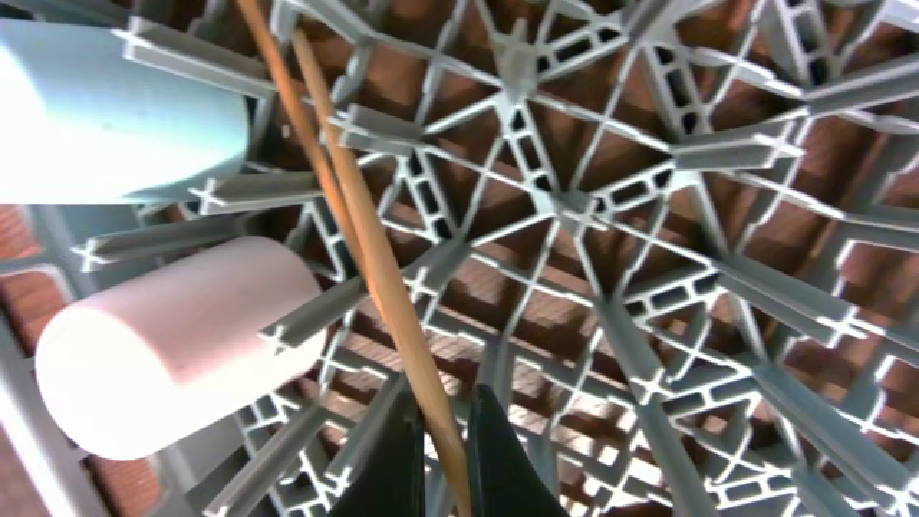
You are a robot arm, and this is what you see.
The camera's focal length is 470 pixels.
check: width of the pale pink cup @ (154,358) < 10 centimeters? yes
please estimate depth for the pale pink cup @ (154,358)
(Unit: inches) 5.9 inches
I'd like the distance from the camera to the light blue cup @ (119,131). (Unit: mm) 159 millimeters
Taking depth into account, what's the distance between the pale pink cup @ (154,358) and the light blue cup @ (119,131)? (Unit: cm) 7.8 centimeters
